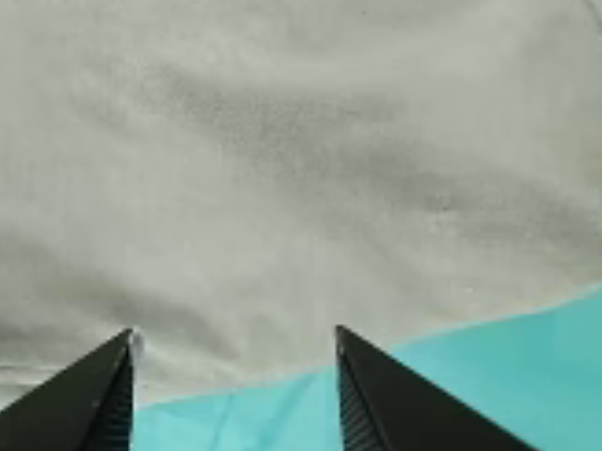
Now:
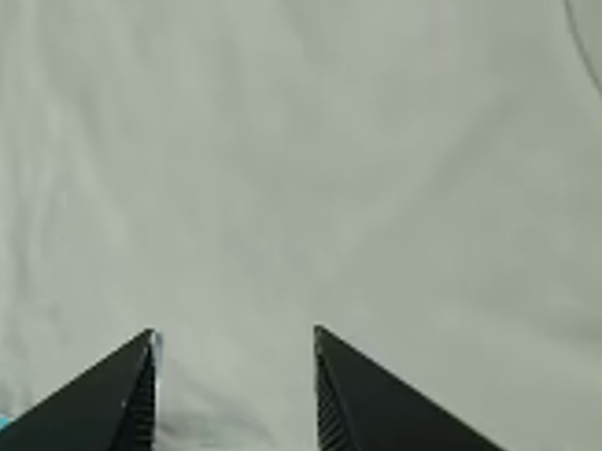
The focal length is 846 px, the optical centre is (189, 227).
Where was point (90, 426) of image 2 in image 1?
on the gripper
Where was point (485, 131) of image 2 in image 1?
out of view
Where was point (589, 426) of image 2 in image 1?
out of view
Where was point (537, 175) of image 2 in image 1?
out of view
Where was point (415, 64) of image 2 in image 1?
out of view
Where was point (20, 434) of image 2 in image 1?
on the gripper
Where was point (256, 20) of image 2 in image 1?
out of view
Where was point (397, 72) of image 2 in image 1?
out of view
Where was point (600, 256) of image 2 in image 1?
out of view
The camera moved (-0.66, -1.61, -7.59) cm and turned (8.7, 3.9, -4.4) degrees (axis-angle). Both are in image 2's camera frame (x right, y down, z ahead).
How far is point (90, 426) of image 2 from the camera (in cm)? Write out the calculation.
In image 1: it moves with the camera, so can't triangulate
Depth ≈ 12.1 cm
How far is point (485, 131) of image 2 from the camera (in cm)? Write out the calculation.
In image 1: out of view, so can't triangulate
Depth ≈ 31.4 cm
